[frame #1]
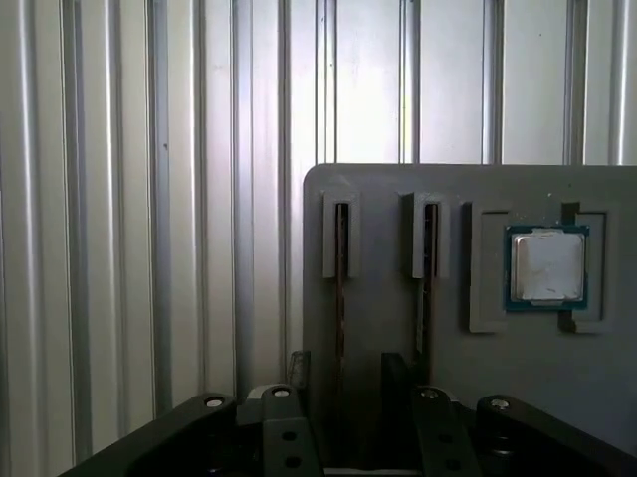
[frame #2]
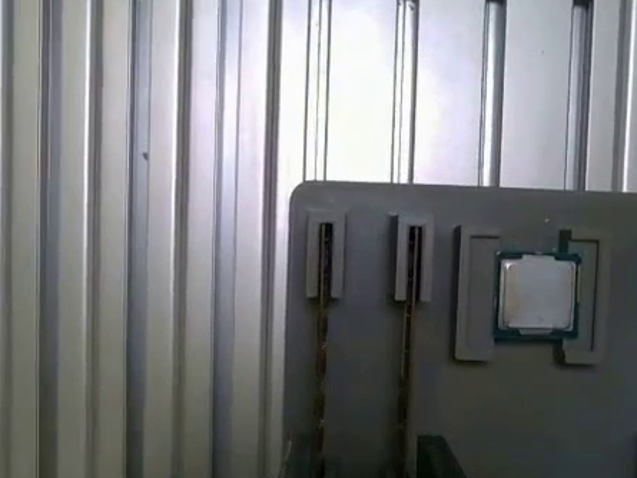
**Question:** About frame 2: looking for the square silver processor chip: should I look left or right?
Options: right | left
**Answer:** right

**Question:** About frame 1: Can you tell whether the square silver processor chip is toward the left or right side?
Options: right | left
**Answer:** right

